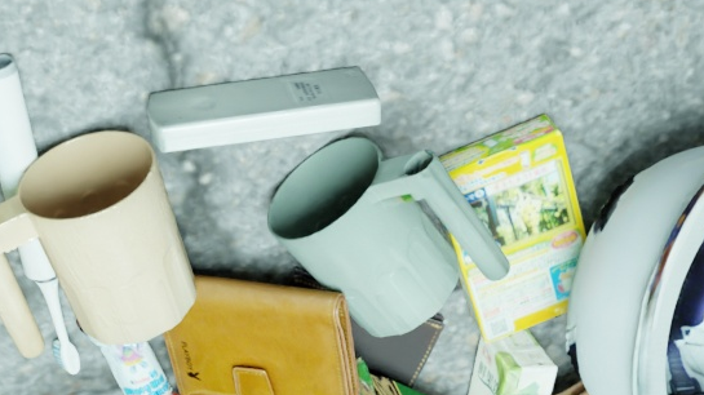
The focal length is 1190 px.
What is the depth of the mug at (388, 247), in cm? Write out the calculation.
Opposite edges: (320, 148), (439, 312)
Actual size across the line of sight ≈ 12.6 cm
Apparent size = √((439 − 320)² + (312 − 148)²) = 203 px
Distance from the camera = focal length × actual size / apparent size = 1190 × 12.6 / 203 = 73.9 cm
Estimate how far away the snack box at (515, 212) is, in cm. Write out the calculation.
Opposite edges: (493, 133), (538, 324)
Actual size across the line of sight ≈ 13.2 cm
Apparent size = √((538 − 493)² + (324 − 133)²) = 196 px
Distance from the camera = focal length × actual size / apparent size = 1190 × 13.2 / 196 = 80.1 cm
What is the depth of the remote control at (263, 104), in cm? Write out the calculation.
Opposite edges: (148, 124), (377, 95)
Actual size across the line of sight ≈ 13.7 cm
Apparent size = √((377 − 148)² + (124 − 95)²) = 231 px
Distance from the camera = focal length × actual size / apparent size = 1190 × 13.7 / 231 = 70.6 cm
